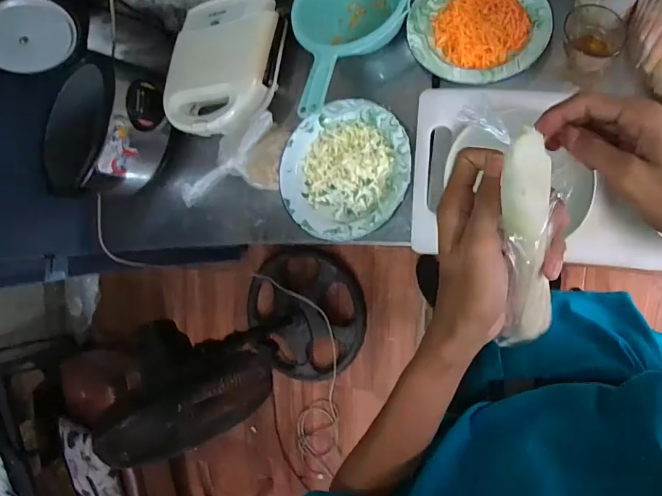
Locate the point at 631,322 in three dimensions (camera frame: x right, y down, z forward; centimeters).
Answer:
(33.3, 7.6, 41.0)

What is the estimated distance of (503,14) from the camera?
57.7cm

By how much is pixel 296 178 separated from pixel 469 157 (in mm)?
465

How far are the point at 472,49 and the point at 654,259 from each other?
0.432 meters

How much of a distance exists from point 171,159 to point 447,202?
73.8cm

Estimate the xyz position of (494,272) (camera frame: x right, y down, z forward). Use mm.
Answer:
(97, 13, 252)

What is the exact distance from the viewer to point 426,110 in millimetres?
641

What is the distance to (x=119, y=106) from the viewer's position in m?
0.691

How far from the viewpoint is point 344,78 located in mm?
757

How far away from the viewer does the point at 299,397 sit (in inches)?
63.68

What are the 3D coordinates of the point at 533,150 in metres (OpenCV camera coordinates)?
(0.101, -0.054, 0.211)

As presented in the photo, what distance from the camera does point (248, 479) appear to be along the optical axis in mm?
1723

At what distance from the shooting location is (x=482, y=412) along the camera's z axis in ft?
1.176

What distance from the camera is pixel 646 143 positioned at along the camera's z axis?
20.5cm

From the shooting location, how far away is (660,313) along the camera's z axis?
3.530 feet
